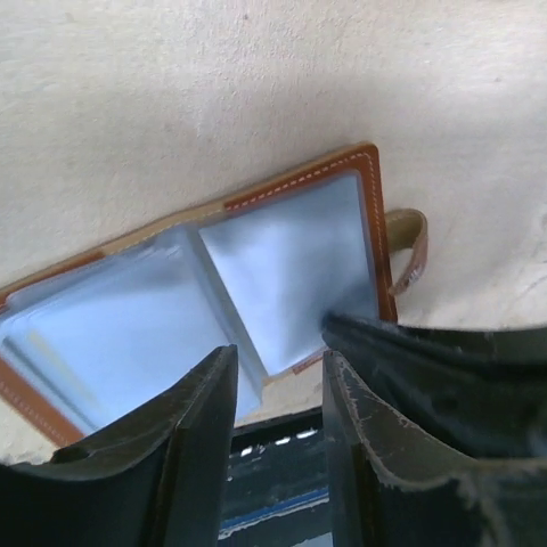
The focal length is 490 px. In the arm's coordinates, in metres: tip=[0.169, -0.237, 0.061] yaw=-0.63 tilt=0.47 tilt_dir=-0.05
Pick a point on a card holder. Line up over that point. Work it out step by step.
Card holder: pixel (235, 272)
Where the gripper would land: (233, 278)
Error right in the picture ~ 0.001 m
Error up in the picture ~ 0.002 m
Picture right, in the arm's axes = (cos(yaw), sin(yaw)) = (cos(-0.63), sin(-0.63)) = (0.808, -0.589)
Picture up, in the arm's axes = (-sin(yaw), cos(yaw)) = (0.589, 0.808)
Move = error right * picture right + error up * picture up = 0.001 * (0.808, -0.589) + 0.002 * (0.589, 0.808) = (0.002, 0.001) m
New position = tip + move = (0.169, -0.237) + (0.002, 0.001) = (0.171, -0.236) m
Length of the move = sqrt(0.002**2 + 0.001**2) = 0.002 m
Lined up already (within 0.02 m)? 0.002 < 0.02, so yes
